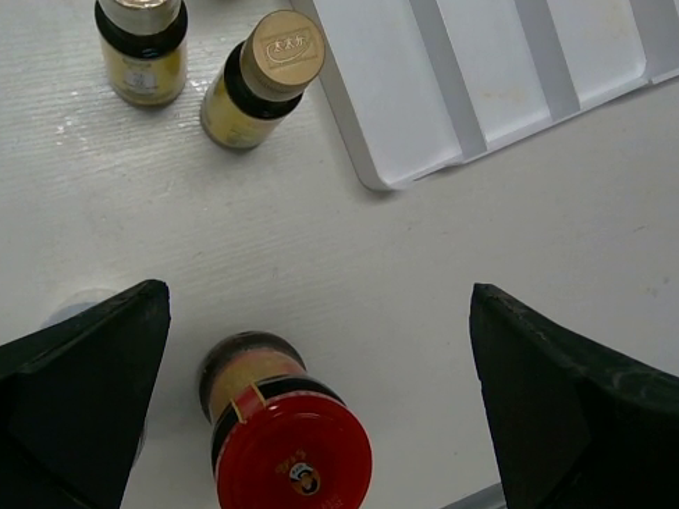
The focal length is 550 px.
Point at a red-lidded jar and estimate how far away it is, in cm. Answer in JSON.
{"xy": [292, 451], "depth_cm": 22.2}
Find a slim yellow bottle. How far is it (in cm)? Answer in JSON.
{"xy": [258, 88], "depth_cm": 21.1}
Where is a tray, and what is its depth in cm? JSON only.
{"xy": [483, 18], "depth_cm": 38.6}
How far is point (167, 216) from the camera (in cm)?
33.1
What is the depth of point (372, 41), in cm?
36.2
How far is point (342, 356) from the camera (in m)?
0.369
